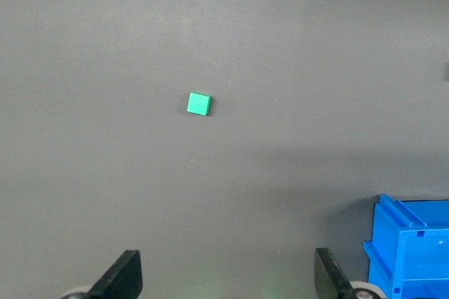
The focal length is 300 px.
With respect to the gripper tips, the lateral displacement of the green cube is 80 mm to the left.
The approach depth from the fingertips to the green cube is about 411 mm.
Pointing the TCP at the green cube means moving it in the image up.
